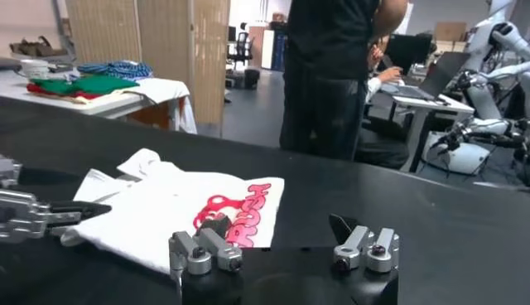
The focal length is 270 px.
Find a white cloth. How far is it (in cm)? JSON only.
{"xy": [164, 198], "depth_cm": 38.6}
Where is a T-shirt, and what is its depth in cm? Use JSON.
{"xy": [330, 23], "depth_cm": 89.0}
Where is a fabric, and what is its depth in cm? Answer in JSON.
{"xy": [325, 102], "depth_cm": 99.7}
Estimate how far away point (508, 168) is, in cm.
264.7
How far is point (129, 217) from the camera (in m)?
0.35
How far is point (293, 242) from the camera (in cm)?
37.6
